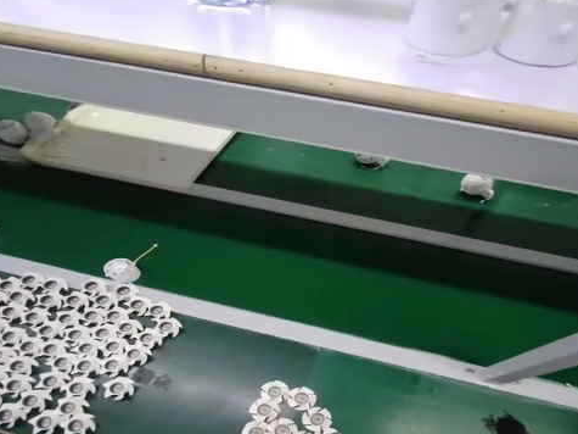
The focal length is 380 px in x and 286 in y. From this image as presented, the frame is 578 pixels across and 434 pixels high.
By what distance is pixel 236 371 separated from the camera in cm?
54.5

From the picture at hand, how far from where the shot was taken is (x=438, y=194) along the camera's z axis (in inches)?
35.37

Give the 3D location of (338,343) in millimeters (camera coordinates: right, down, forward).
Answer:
(81, 270, 573)

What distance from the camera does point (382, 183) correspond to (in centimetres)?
93.0

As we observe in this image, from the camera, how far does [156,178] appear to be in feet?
2.897

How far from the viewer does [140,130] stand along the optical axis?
99.5 centimetres

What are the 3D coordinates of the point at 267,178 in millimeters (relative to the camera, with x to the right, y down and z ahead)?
(-50, -114, 968)

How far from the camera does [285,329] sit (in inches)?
23.25

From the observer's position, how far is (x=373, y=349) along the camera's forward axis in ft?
1.846

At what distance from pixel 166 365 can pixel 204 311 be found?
130mm

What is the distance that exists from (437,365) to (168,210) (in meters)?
0.661

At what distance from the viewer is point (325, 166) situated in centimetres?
95.4

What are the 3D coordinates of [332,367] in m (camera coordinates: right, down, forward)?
(0.068, 0.312, 0.543)

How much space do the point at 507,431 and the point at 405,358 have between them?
204mm

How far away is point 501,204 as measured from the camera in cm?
89.1
